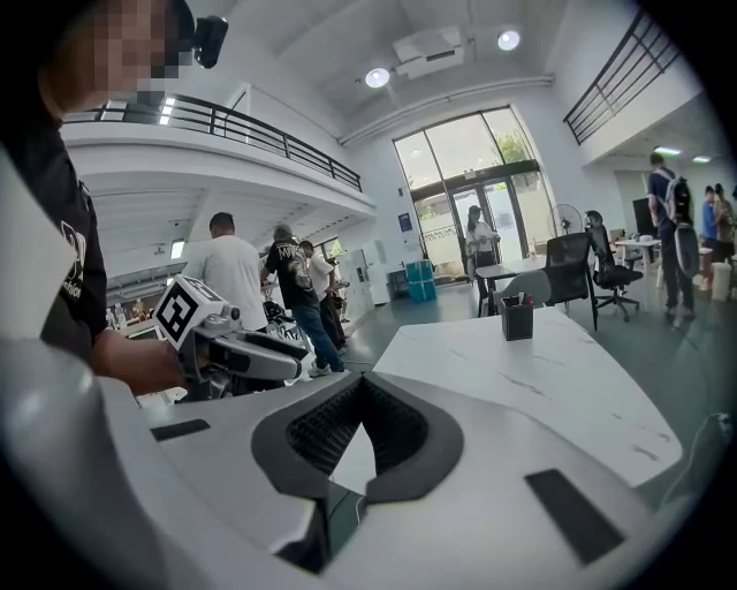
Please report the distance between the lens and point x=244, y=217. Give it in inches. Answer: Around 108.6 inches.
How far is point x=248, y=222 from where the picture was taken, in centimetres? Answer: Around 303.6 centimetres.
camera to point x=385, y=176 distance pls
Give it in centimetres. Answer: Around 436.9 centimetres.
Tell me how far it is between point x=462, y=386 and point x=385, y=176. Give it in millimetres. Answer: Around 5263 millimetres.
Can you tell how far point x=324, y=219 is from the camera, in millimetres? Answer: Around 4583 millimetres.
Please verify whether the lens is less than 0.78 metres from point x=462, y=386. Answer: Yep.
